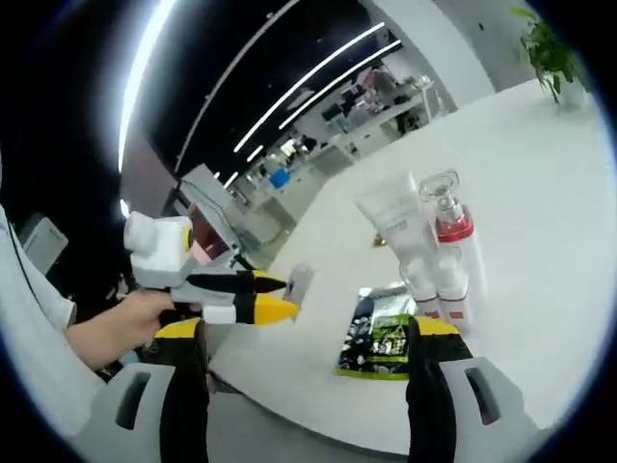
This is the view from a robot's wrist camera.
range to the spot at x=237, y=369: 0.39 m
range to the spot at x=140, y=324: 0.15 m
range to the spot at x=362, y=251: 0.44 m
range to the spot at x=290, y=153: 4.71 m
range to the spot at x=232, y=385: 0.35 m
range to the spot at x=382, y=165: 0.80 m
